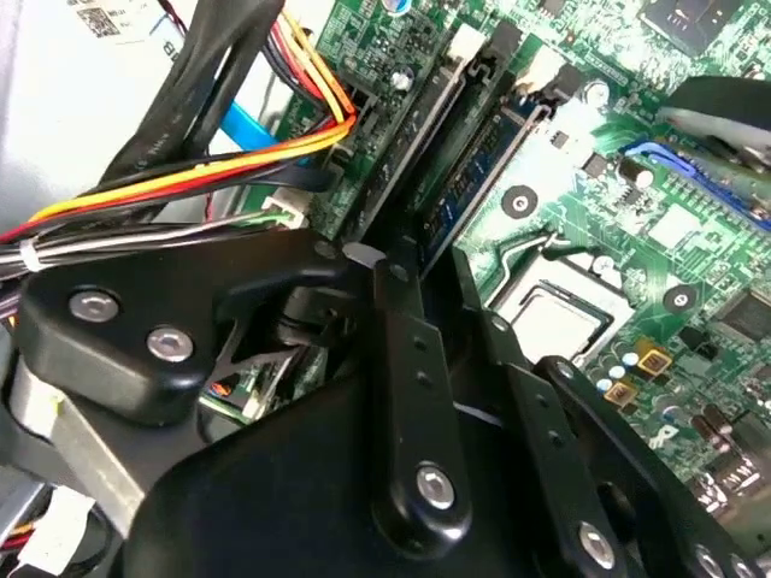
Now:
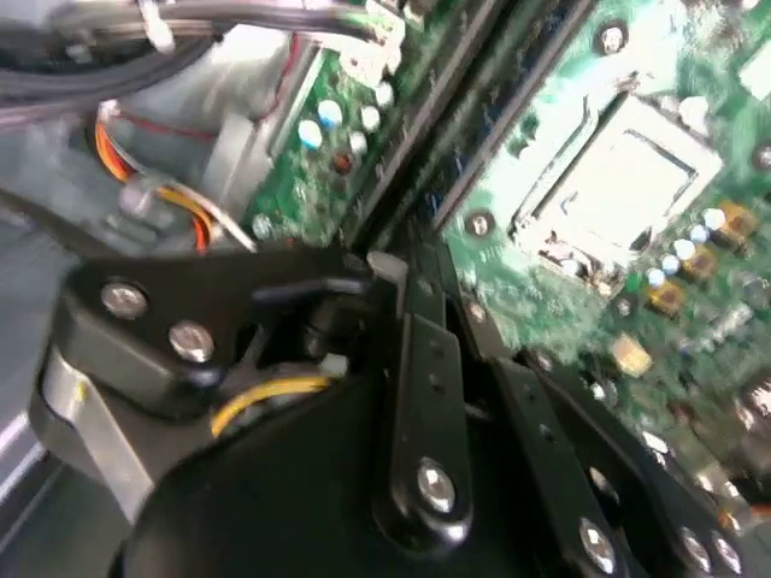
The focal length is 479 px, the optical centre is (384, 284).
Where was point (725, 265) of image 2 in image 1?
[647, 392]
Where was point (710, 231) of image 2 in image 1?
[627, 367]
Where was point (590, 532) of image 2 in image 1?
on the gripper
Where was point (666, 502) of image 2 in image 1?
on the gripper
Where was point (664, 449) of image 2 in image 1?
hidden
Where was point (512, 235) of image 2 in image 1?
hidden
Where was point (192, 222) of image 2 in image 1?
hidden
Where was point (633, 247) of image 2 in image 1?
hidden
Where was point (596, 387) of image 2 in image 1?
hidden
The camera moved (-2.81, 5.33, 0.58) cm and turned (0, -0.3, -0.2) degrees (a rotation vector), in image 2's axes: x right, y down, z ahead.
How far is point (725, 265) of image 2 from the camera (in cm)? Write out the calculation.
Same point in image 1: (647, 392)
Lens distortion: small
Without the rotation = (647, 392) rotated by (0, 0.3, 0.2) degrees = (650, 393)
Parallax in y = 393 − 265 = 128 px
Pixels from centre = 393 − 284 = 109 px
Depth = (focal length × move down − pixels from centre × move ahead) / parallax = (479 × 5.33 − 109 × 0.58) / 128 = (2553.07 − 63.22) / 128 = 2489.85 / 128 = 19.5 cm
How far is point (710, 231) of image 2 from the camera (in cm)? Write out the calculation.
Same point in image 1: (627, 367)
Lens distortion: small
Without the rotation = (627, 367) rotated by (0, 0.3, 0.2) degrees = (630, 368)
Parallax in y = 368 − 231 = 137 px
Pixels from centre = 368 − 284 = 84 px
Depth = (focal length × move down − pixels from centre × move ahead) / parallax = (479 × 5.33 − 84 × 0.58) / 137 = (2553.07 − 48.72) / 137 = 2504.35 / 137 = 18.3 cm
